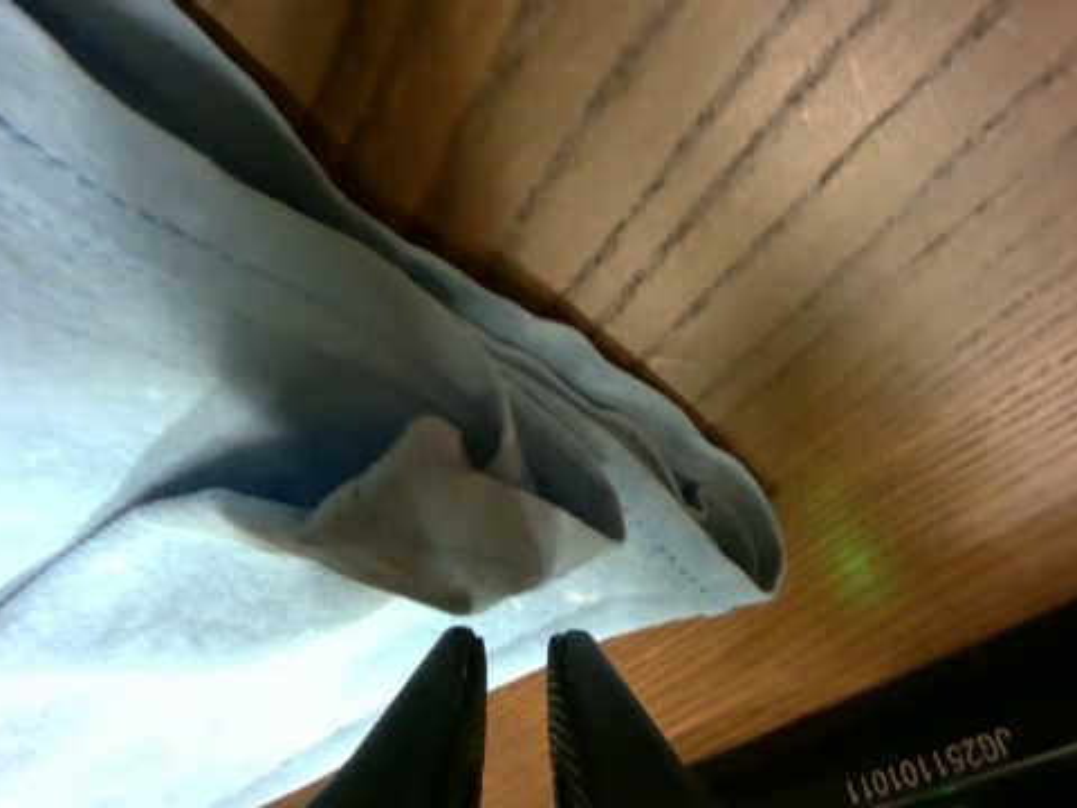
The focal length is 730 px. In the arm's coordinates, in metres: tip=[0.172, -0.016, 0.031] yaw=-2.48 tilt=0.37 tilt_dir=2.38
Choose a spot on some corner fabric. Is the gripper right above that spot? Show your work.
Corner fabric: at (203, 450)
Going straight down, the gripper lands at: (505, 513)
Error right in the image: about -0.046 m
Error up in the image: about 0.006 m
Image right, in the arm's axes = (cos(yaw), sin(yaw)) = (cos(-2.48), sin(-2.48)) = (-0.789, -0.614)
Image up, in the arm's axes = (-sin(yaw), cos(yaw)) = (0.614, -0.789)
Move = error right * image right + error up * image up = -0.046 * (-0.789, -0.614) + 0.006 * (0.614, -0.789) = (0.040, 0.024) m
New position = tip + move = (0.172, -0.016) + (0.040, 0.024) = (0.212, 0.008) m
Length of the move = sqrt(0.040^2 + 0.024^2) = 0.047 m
Lined up (within 0.02 m)? 0.047 >= 0.02, so no
